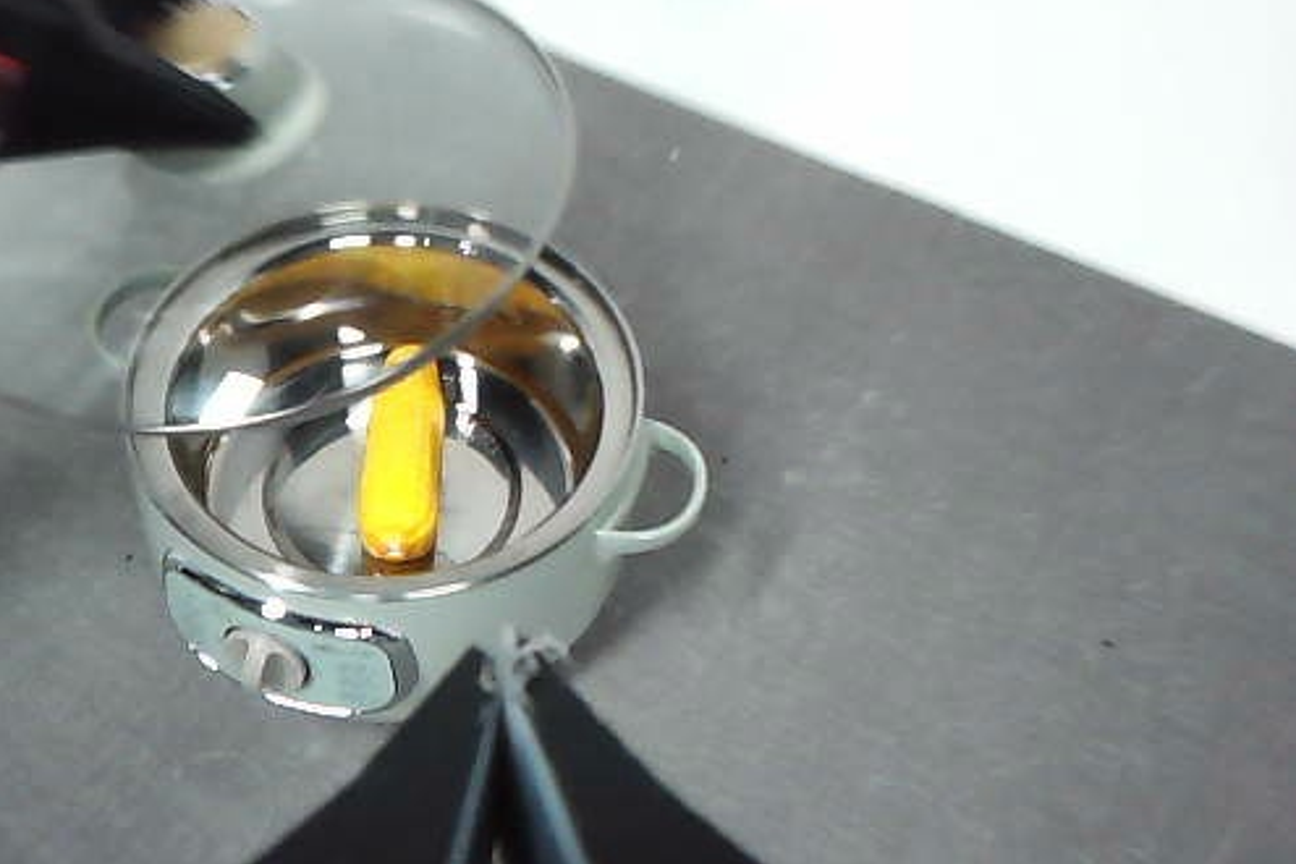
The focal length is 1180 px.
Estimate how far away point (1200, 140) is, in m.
0.719
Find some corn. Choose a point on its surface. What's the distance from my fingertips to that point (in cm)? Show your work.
Where the fingertips would meet: pixel (511, 674), depth: about 13.4 cm
Corn: pixel (407, 467), depth: about 56.1 cm
Forward = object depth - fingertip depth = 56.1 - 13.4 = 42.7 cm
Right of the fingertips: about -5.0 cm
Down from the fingertips: about -1.6 cm
Total distance = sqrt(forward^2 + right^2 + down^2) = sqrt(42.7^2 + (-5.0)^2 + (-1.6)^2) = 43.0 cm
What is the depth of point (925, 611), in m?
0.641
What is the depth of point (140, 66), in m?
0.401
